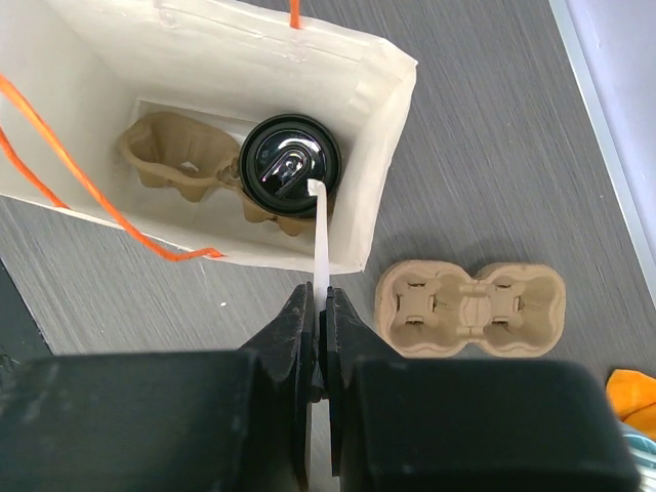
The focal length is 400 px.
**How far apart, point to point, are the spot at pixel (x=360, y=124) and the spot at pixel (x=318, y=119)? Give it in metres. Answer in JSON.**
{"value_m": 0.051}

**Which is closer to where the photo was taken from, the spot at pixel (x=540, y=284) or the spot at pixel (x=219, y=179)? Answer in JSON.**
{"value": "spot at pixel (x=219, y=179)"}

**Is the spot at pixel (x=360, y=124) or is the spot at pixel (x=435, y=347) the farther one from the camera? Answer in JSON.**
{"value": "spot at pixel (x=435, y=347)"}

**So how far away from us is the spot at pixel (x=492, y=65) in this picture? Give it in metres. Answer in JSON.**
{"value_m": 0.487}

